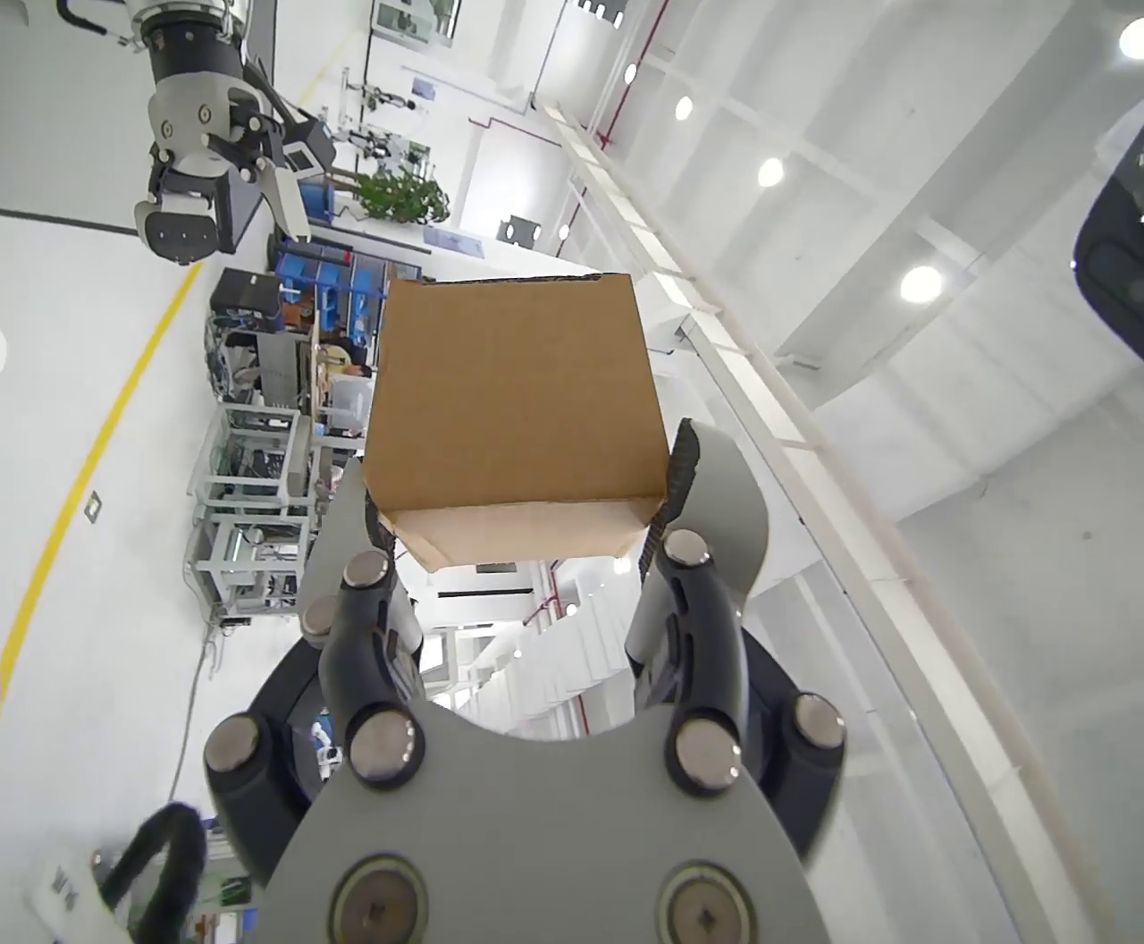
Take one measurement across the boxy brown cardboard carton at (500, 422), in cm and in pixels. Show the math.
Real size ≈ 7.8 cm
Edges: (369, 427), (661, 418)
Apparent size = sqrt((661 - 369)^2 + (427 - 418)^2) = 292 px
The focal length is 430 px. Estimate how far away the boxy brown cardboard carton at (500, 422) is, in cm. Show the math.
Depth = focal length * real size / apparent size = 430 * 7.8 / 292 = 11.5 cm
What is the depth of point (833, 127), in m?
3.296
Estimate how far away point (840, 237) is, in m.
3.399
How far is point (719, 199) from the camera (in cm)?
453.8
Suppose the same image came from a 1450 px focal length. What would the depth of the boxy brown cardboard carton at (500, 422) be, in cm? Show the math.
Depth = focal length * real size / apparent size = 1450 * 7.8 / 292 = 38.7 cm
